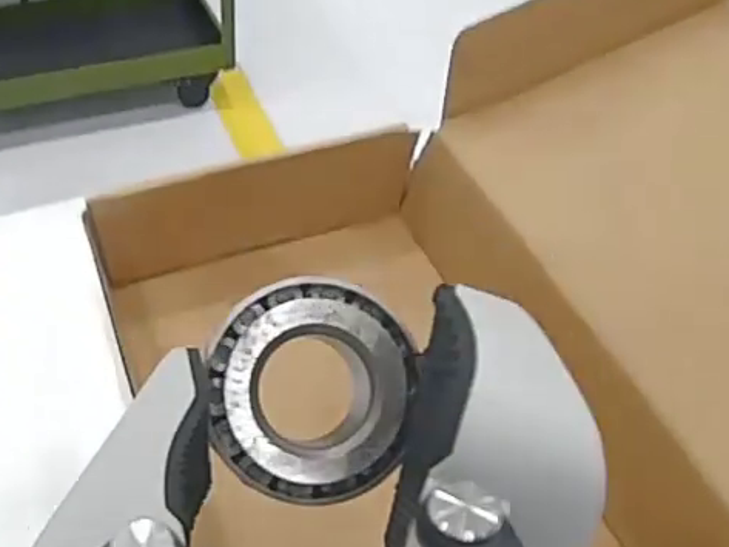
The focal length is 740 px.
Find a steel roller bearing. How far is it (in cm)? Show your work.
Pixel: (352, 458)
Endpoints: (312, 279), (312, 503)
Span in pixels = 503 - 279 = 224 px
Physical span: about 3.8 cm
Depth = focal length * physical span / span in pixels = 740 * 3.8 / 224 = 12.6 cm
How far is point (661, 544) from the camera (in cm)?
32.1
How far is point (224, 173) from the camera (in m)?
0.430
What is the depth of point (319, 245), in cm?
47.7
